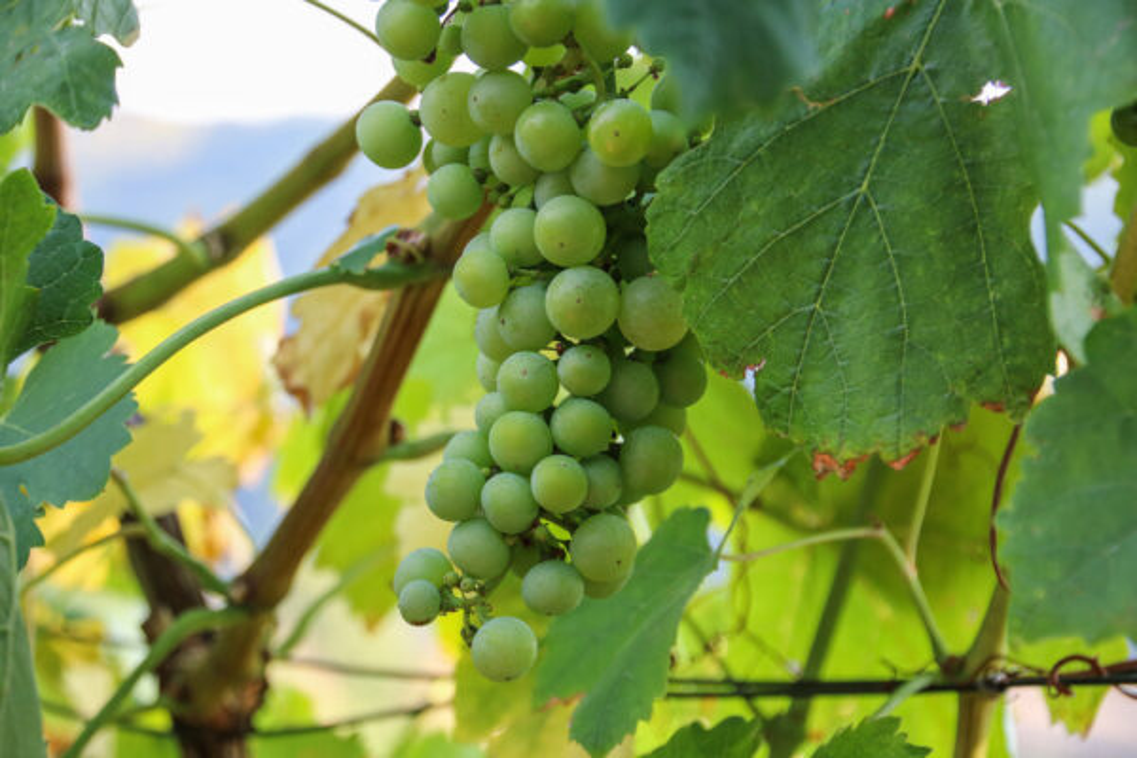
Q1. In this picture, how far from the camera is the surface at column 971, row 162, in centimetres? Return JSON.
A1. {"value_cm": 31.2}

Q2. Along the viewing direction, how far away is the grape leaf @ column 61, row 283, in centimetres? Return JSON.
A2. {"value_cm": 35.3}

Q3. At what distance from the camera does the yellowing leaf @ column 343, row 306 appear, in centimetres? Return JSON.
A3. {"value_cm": 48.6}

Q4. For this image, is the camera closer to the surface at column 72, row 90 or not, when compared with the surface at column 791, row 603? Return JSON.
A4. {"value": true}

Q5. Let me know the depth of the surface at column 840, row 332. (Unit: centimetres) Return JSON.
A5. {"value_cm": 31.9}

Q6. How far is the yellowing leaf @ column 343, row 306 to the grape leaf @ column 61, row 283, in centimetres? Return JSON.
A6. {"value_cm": 13.9}

